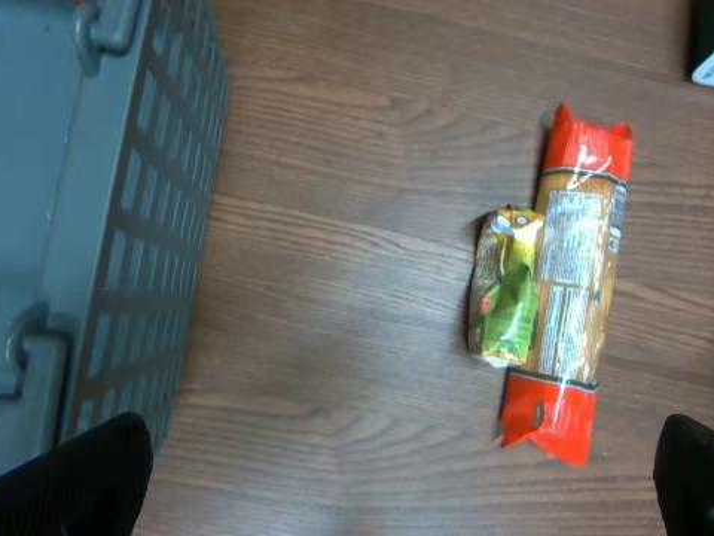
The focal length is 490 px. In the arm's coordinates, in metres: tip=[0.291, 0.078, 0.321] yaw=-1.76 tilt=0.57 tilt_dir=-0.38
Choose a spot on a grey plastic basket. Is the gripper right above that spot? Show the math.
Grey plastic basket: pixel (107, 73)
Where the gripper would land: (347, 346)
Error right in the image ≈ -0.102 m
Error up in the image ≈ 0.117 m
Image right, in the arm's axes = (cos(yaw), sin(yaw)) = (cos(-1.76), sin(-1.76)) = (-0.188, -0.982)
Image up, in the arm's axes = (-sin(yaw), cos(yaw)) = (0.982, -0.188)
Move = error right × image right + error up × image up = -0.102 × (-0.188, -0.982) + 0.117 × (0.982, -0.188) = (0.134, 0.078) m
Target = tip + move = (0.291, 0.078) + (0.134, 0.078) = (0.425, 0.156) m
Length of the move = √(0.134² + 0.078²) = 0.155 m
Lined up (within 0.02 m)? 0.155 ≥ 0.02, so no
